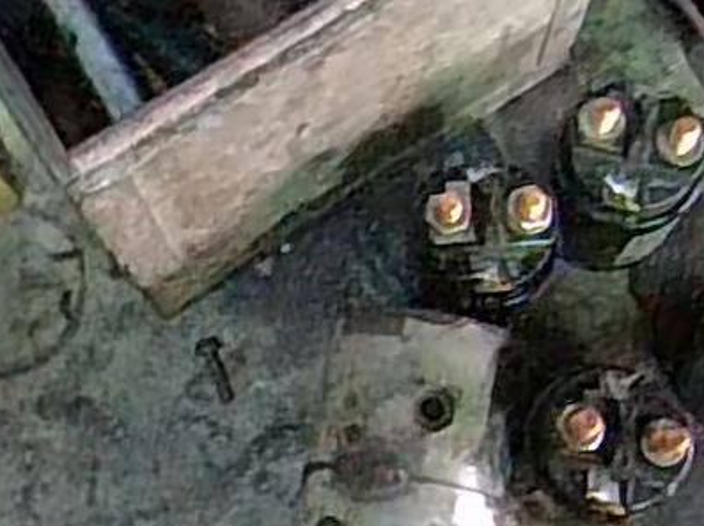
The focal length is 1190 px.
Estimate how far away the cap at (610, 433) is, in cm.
35.7
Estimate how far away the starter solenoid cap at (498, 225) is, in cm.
38.1
